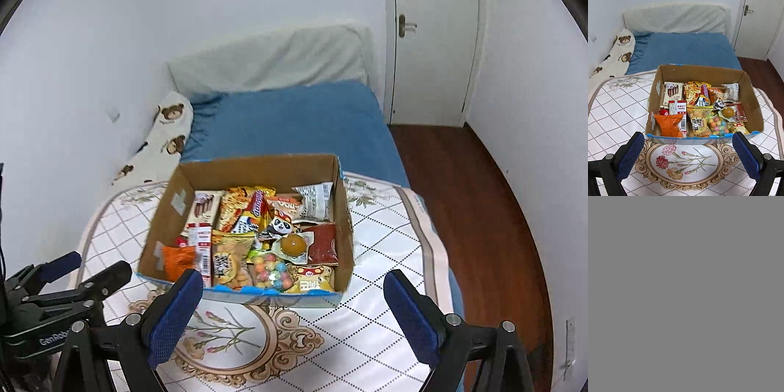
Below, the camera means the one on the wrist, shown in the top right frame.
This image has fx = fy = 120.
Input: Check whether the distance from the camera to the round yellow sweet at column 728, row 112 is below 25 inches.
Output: yes
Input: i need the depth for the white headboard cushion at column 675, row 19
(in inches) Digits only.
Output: 54.5
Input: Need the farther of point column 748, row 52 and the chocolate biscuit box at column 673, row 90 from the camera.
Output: point column 748, row 52
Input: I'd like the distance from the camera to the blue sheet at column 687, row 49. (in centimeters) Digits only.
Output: 124.9
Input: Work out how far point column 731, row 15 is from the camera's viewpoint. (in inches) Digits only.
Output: 53.1
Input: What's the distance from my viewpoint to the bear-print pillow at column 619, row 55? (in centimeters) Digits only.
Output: 112.7
